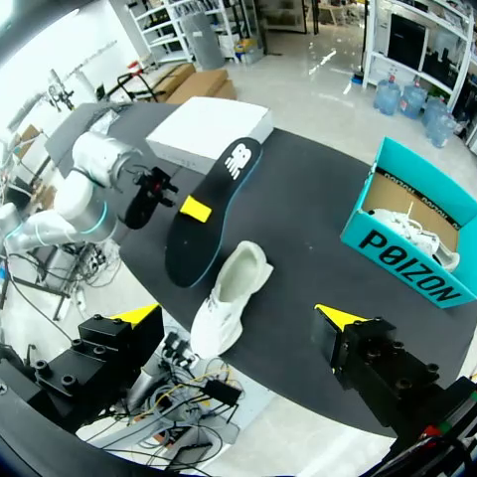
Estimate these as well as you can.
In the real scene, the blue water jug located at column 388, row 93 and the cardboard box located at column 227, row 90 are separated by 173 centimeters, point to point.
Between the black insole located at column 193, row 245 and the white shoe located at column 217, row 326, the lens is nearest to the black insole.
